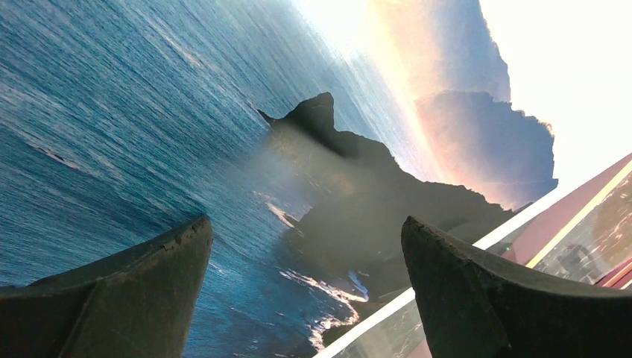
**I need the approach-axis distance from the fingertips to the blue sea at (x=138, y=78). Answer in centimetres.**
1.2 cm

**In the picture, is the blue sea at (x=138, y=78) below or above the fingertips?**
Above

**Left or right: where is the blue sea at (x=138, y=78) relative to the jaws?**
Left

